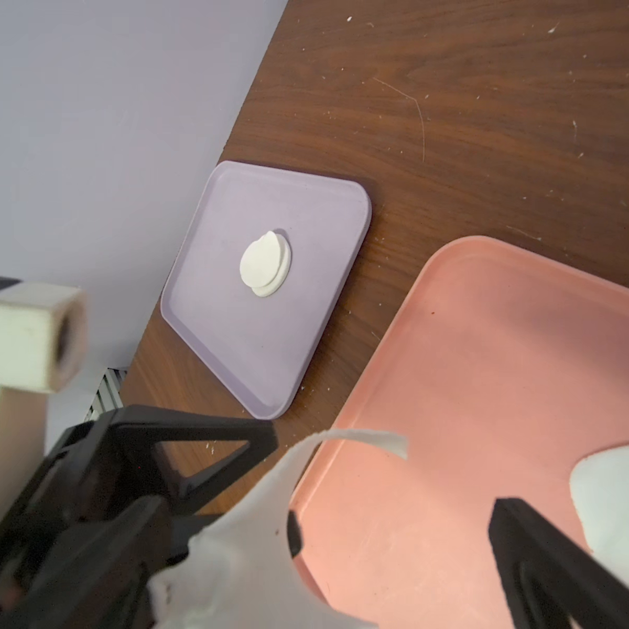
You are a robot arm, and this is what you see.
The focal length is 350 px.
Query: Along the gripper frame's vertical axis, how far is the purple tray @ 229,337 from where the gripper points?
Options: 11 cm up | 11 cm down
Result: 11 cm down
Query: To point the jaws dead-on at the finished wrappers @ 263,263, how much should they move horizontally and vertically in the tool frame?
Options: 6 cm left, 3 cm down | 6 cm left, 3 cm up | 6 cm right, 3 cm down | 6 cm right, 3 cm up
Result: 6 cm left, 3 cm down
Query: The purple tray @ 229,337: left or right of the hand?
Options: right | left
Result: left
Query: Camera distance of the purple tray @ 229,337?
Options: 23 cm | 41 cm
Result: 41 cm
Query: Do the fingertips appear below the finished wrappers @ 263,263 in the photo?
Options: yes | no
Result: yes
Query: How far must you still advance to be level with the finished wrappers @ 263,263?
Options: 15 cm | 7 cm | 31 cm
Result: 31 cm
